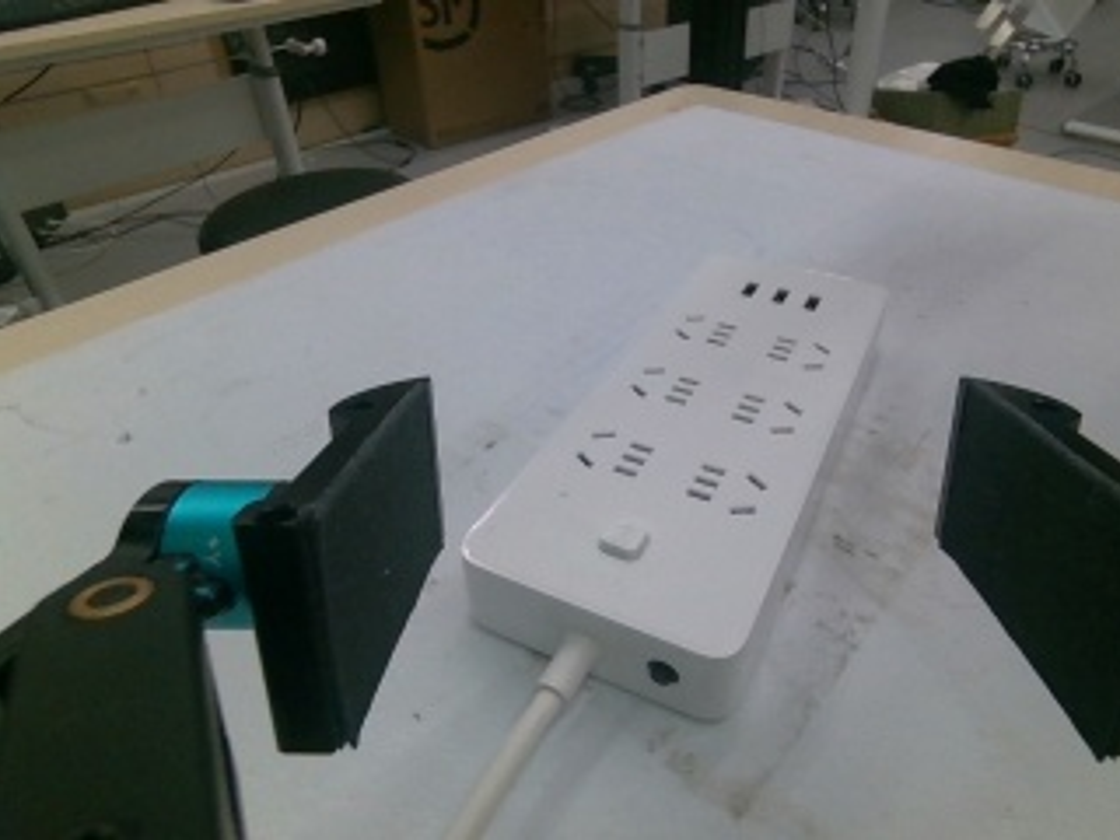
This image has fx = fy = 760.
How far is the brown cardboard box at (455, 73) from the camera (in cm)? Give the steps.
True size: about 60.3 cm
Endpoints: (379, 73), (547, 73)
Size in the image = 547 - 379 = 168 px
Distance from the camera = focal length * true size / size in the image = 760 * 60.3 / 168 = 272.8 cm
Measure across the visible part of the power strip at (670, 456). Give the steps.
True size: about 8.7 cm
Endpoints: (569, 417), (810, 511)
Size in the image = sqrt((810 - 569)^2 + (511 - 417)^2) = 259 px
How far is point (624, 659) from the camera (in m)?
0.21
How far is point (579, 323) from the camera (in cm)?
37.5
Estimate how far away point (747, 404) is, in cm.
27.2
